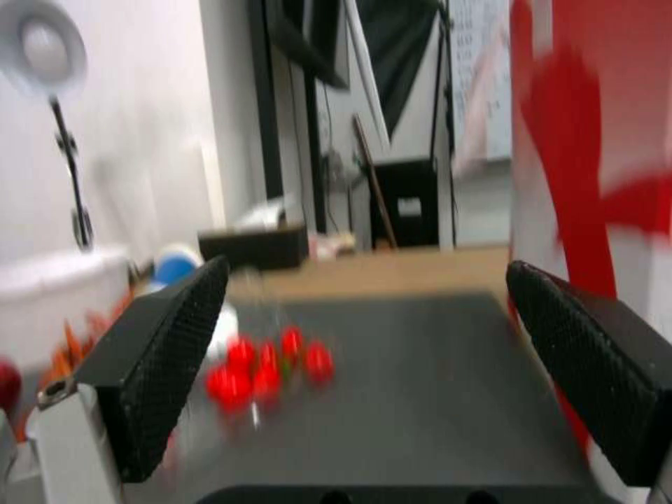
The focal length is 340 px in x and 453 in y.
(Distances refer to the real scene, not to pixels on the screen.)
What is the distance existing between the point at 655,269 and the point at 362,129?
9.066ft

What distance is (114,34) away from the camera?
0.834 m

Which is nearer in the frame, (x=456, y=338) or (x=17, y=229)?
(x=456, y=338)

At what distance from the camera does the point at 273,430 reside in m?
0.301

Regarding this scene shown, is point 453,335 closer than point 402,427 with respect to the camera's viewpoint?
No

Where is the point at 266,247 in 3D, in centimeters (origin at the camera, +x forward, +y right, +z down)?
(74.0, -15.2, -0.8)

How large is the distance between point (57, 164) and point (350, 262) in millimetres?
852

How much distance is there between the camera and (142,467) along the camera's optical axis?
7.2 cm

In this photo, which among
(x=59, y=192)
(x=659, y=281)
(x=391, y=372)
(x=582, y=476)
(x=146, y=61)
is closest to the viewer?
(x=659, y=281)

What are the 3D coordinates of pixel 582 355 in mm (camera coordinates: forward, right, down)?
(83, 61, 19)

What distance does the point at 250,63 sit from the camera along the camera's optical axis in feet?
3.240

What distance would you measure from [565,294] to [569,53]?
0.183 metres

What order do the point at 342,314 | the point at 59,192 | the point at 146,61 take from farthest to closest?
the point at 59,192, the point at 146,61, the point at 342,314

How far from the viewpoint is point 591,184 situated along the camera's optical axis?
20.2 centimetres

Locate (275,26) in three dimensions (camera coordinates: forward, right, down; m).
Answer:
(0.766, -0.137, -0.383)

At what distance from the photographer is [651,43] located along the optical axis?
6.08 inches

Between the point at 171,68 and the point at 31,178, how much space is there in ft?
1.720

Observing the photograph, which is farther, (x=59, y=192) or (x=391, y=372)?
(x=59, y=192)

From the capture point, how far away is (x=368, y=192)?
2833mm

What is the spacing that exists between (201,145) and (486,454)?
74.9cm

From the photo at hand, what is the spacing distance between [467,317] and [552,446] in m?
0.206

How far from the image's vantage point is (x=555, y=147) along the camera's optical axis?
23.9 cm

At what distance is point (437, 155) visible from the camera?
2.623m
